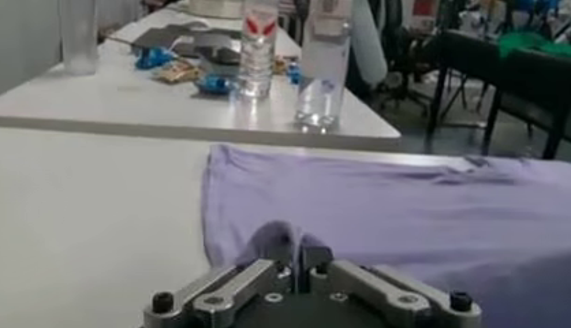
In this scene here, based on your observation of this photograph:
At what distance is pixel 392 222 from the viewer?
1.367 feet

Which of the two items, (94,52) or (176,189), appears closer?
(176,189)

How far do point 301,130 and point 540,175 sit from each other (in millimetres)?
305

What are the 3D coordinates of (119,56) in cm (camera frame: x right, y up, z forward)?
(-37.5, 24.1, 99.2)

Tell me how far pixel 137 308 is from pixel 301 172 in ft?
0.82

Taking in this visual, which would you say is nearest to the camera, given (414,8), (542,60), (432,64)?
(542,60)

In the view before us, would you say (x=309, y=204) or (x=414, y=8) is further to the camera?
(x=414, y=8)

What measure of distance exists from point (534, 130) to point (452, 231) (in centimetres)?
376.3

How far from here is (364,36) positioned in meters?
2.17

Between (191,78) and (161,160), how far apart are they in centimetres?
39.0

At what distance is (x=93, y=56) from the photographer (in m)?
0.82

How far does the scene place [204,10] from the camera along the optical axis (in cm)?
205.7

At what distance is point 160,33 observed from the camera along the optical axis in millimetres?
1298

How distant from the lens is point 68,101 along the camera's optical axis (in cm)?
64.8

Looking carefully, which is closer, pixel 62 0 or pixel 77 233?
pixel 77 233

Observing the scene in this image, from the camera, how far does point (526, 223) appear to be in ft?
1.44

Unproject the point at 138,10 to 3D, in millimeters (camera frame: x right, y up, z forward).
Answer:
(-1600, 1666, 4757)

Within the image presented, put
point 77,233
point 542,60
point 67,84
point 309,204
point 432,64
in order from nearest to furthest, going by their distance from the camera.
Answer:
point 77,233, point 309,204, point 67,84, point 542,60, point 432,64

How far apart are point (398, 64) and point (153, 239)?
366.5 cm

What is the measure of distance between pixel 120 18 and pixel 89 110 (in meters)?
3.89

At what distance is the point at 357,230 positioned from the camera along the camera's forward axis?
15.59 inches

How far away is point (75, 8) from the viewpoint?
30.16 inches

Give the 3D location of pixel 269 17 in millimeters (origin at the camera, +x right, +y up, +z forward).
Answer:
(-27, 247, 749)
